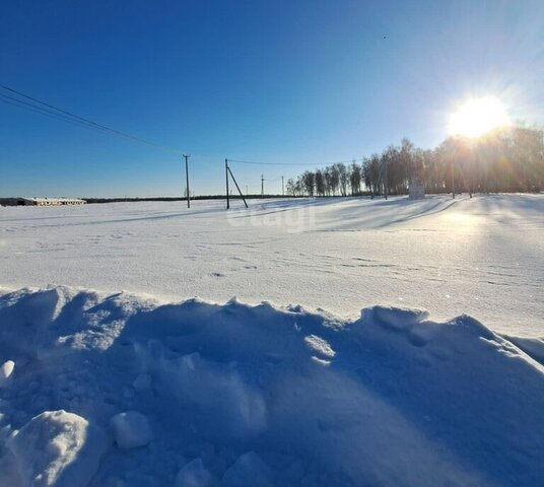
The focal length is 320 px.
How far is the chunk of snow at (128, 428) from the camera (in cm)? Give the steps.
Edge pixels: (111, 430), (151, 430)
Actual size ≈ 20.6 cm
Apparent size = 151 − 111 = 40 px
Depth = focal length × actual size / apparent size = 320 × 20.6 / 40 = 164.8 cm
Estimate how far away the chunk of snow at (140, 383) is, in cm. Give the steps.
Edge pixels: (132, 383), (151, 383)
Actual size ≈ 11.5 cm
Apparent size = 151 − 132 = 19 px
Depth = focal length × actual size / apparent size = 320 × 11.5 / 19 = 193.7 cm
